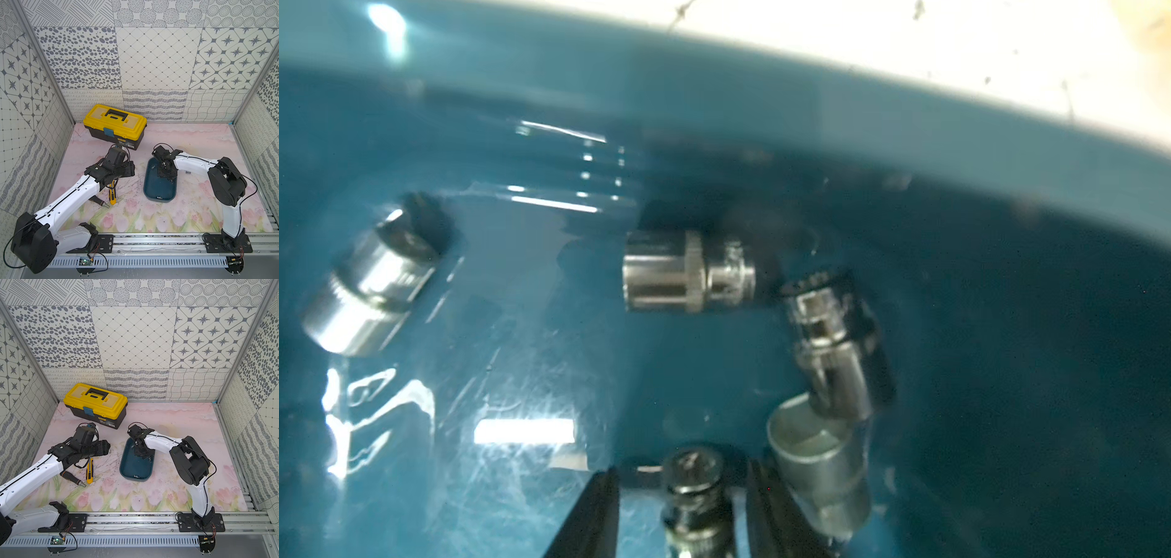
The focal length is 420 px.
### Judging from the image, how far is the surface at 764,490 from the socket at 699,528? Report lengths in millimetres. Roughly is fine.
20mm

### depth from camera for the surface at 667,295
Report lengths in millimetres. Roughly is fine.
80mm

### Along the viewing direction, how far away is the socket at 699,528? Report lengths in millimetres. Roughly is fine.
96mm

